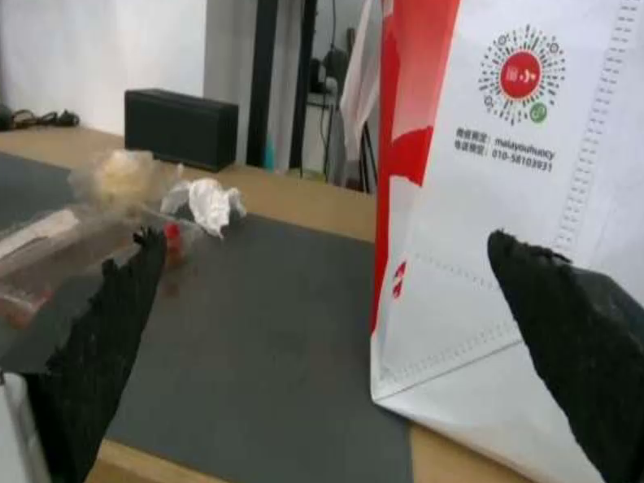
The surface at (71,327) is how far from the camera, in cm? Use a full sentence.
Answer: The camera sees the surface at (71,327) at a depth of 7.3 cm.
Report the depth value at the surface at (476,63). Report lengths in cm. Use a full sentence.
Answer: Measured from the camera, the surface at (476,63) is 26.0 cm away.
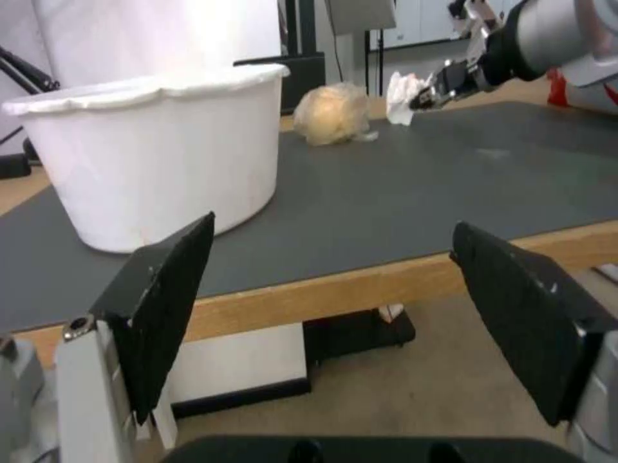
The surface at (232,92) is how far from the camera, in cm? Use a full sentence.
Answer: The camera sees the surface at (232,92) at a depth of 22.3 cm.
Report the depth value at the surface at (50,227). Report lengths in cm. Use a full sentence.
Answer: Measured from the camera, the surface at (50,227) is 30.9 cm away.
